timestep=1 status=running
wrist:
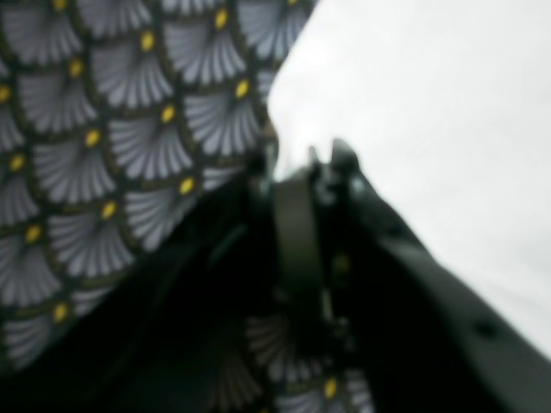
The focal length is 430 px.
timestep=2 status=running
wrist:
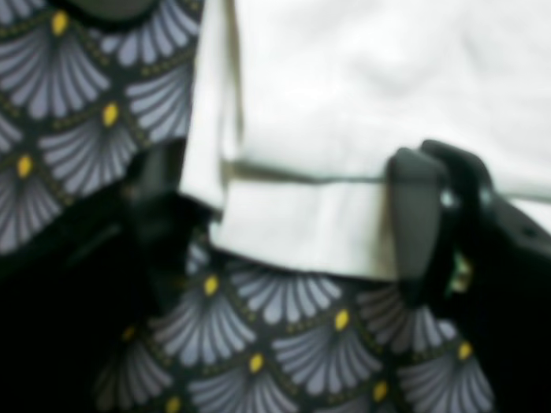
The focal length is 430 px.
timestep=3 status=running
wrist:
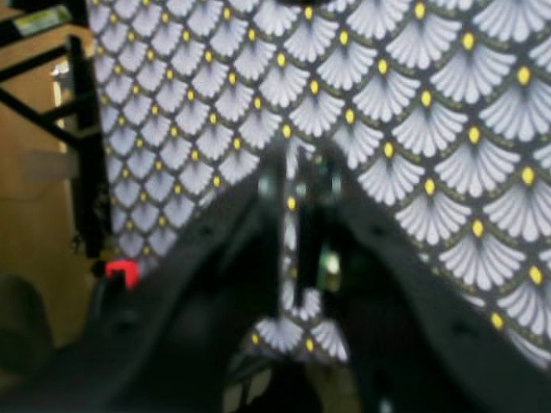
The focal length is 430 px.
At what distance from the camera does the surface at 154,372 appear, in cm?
6.2 centimetres.
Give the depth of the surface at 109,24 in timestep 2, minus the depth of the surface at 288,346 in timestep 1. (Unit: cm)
-3.5 centimetres.
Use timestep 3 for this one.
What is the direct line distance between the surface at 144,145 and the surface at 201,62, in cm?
8.2 centimetres.
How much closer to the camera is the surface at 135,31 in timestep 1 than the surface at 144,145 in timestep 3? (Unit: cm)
16.5 centimetres.
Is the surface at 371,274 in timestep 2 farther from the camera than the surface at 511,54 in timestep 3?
Nope.
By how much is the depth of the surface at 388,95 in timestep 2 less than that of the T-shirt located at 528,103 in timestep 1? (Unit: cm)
3.7 centimetres.
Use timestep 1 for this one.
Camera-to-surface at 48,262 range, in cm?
15.6 centimetres.
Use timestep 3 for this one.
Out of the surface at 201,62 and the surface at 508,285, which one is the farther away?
The surface at 201,62.
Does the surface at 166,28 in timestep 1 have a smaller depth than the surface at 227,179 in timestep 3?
Yep.
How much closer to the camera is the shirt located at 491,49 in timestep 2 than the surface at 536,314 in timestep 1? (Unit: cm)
3.0 centimetres.
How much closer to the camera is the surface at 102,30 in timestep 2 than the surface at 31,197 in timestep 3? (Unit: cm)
208.7 centimetres.
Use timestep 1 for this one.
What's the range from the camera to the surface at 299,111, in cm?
14.9 centimetres.
